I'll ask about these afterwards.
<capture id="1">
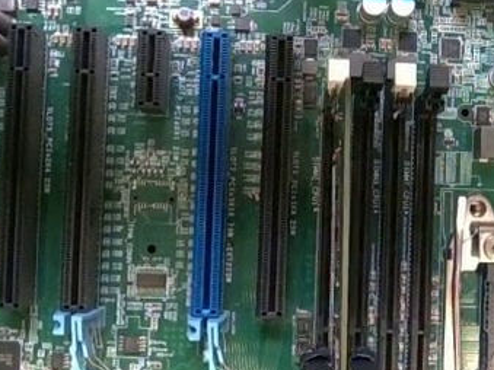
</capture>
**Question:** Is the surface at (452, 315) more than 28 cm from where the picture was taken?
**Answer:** no

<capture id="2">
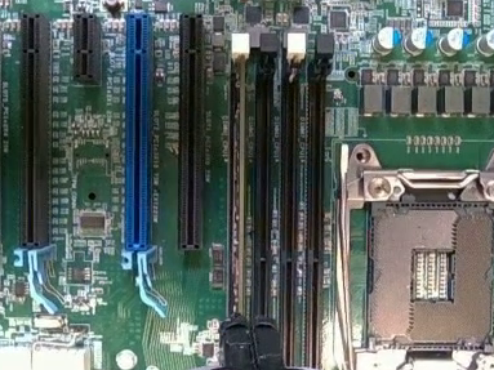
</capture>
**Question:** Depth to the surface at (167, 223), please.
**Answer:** 20.0 cm

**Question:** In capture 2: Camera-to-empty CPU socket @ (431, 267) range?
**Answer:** 20.5 cm

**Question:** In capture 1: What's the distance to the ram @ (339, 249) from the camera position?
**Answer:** 18.2 cm

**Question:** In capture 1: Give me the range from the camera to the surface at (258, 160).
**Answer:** 19.0 cm

